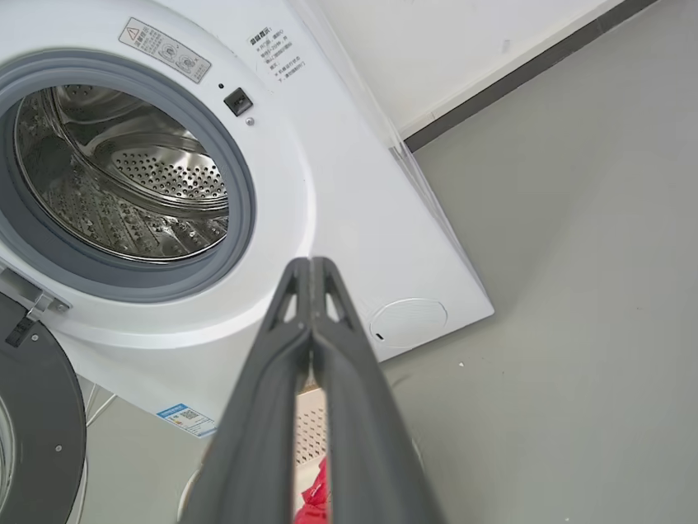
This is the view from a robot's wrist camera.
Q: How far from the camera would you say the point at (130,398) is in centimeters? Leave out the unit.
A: 68.1
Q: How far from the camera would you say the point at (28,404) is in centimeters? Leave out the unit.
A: 48.5
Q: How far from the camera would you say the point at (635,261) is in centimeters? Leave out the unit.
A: 59.9
